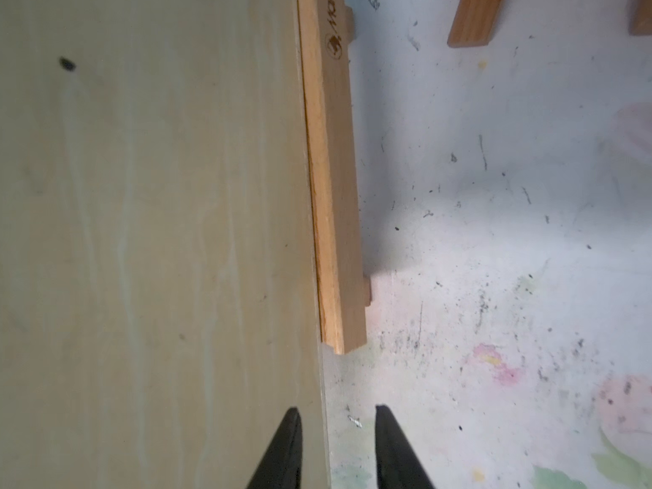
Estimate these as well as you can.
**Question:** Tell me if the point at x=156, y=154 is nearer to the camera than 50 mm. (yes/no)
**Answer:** No

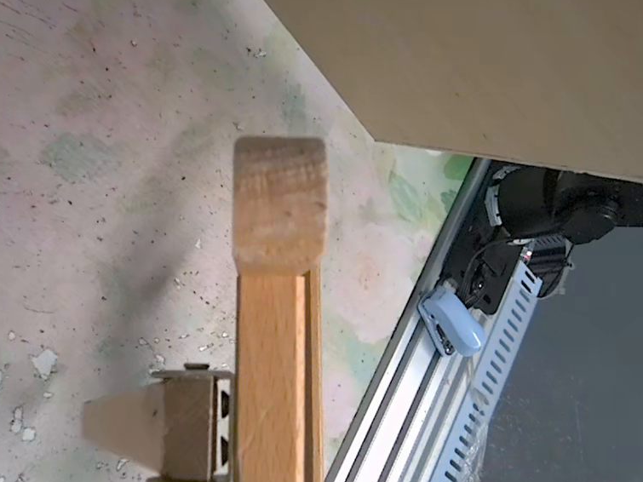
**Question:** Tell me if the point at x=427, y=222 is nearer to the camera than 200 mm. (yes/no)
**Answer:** No

